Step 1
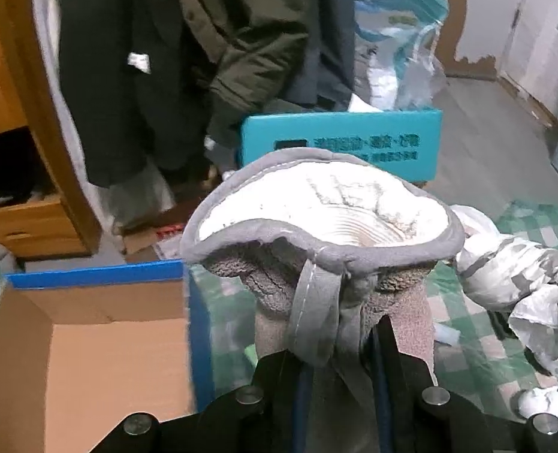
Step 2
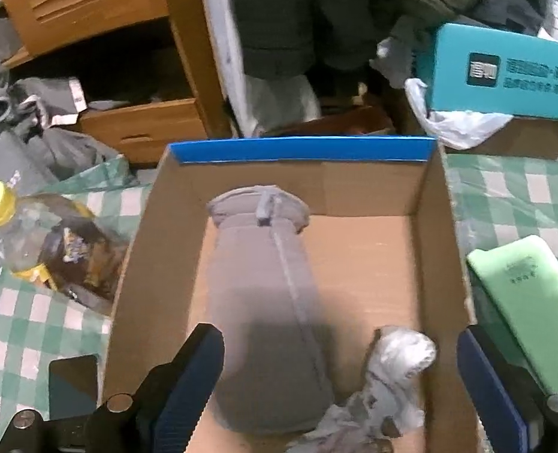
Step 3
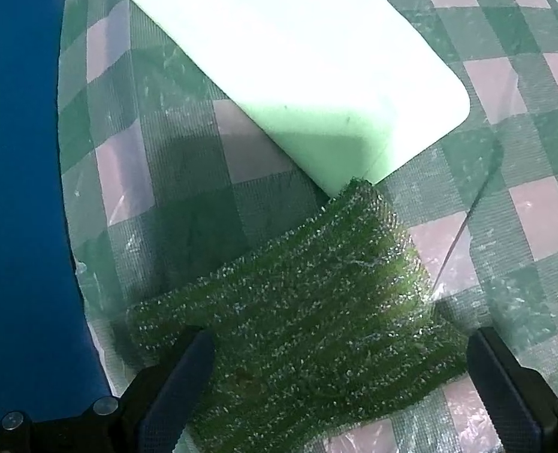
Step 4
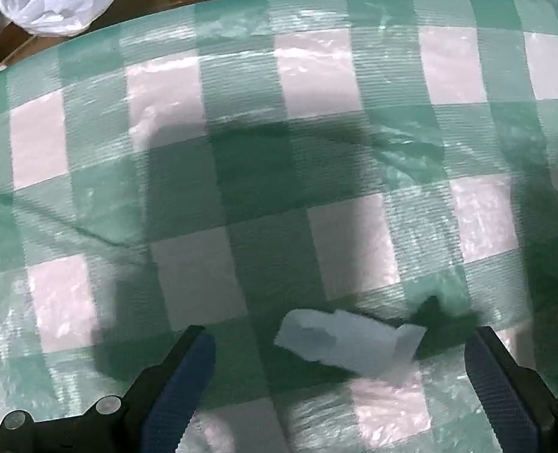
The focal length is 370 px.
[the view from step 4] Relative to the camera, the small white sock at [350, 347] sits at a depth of 0.130 m.
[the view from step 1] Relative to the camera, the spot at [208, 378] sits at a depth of 0.333 m.
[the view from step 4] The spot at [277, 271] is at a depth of 0.135 m.
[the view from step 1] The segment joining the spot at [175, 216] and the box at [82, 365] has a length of 0.525 m.
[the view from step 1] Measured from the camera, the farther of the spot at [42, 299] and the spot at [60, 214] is the spot at [60, 214].
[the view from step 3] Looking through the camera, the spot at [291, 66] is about 0.145 m away.
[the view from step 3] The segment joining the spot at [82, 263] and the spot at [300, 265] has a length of 0.099 m.
